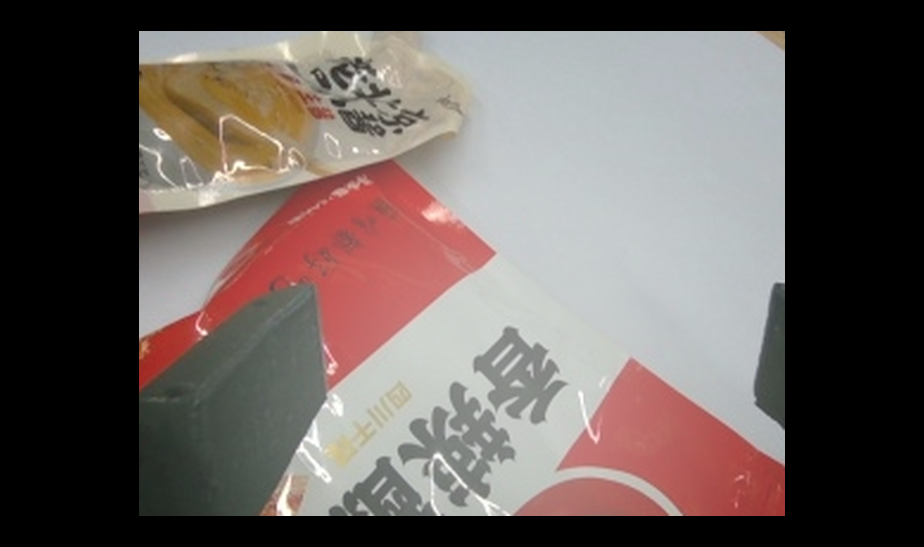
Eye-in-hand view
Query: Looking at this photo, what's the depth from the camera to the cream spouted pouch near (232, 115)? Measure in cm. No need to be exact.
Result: 17
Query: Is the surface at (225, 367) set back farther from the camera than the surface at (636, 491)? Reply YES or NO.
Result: NO.
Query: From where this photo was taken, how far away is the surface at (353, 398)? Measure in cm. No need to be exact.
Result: 13
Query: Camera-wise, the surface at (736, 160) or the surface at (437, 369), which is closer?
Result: surface at (437, 369)
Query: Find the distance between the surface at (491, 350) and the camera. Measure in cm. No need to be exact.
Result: 15
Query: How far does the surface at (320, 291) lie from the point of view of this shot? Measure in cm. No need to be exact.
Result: 14
